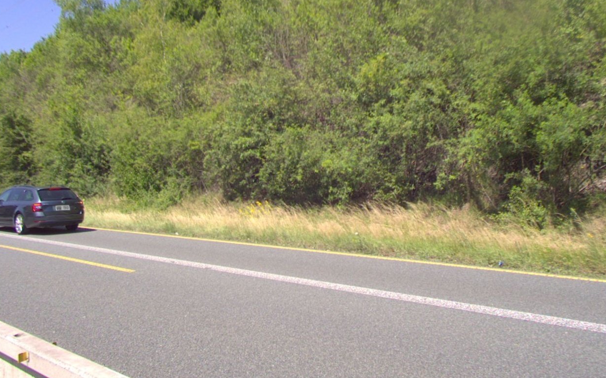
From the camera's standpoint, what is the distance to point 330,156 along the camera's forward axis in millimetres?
15660

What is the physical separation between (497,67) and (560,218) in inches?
139

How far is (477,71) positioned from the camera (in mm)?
13162

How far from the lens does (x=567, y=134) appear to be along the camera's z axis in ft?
31.4

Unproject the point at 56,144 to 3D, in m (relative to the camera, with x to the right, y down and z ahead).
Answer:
(-13.06, -2.27, 25.26)

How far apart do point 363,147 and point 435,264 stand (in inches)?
220

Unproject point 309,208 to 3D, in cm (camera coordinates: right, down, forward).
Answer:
(18, 59, 1558)

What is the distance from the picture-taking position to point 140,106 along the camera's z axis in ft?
81.6

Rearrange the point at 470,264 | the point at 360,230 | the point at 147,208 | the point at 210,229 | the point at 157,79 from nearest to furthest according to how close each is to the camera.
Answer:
the point at 470,264 → the point at 360,230 → the point at 210,229 → the point at 147,208 → the point at 157,79

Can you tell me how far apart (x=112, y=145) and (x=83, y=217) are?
40.9 feet

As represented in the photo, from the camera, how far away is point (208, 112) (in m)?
24.0

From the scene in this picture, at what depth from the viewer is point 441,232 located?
999 centimetres

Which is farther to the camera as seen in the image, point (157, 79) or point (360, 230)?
point (157, 79)

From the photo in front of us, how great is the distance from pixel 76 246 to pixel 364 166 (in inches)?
308

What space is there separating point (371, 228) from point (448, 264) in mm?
2841

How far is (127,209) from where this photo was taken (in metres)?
20.2

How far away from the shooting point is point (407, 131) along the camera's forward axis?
12076 mm

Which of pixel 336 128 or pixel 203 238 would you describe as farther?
pixel 336 128

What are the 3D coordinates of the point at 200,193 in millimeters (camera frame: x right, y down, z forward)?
(-4070, 191, 19225)

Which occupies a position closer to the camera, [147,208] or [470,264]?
[470,264]

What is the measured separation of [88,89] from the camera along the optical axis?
111 feet

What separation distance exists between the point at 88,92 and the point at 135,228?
70.7 feet

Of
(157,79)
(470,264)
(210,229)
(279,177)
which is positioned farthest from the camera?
(157,79)
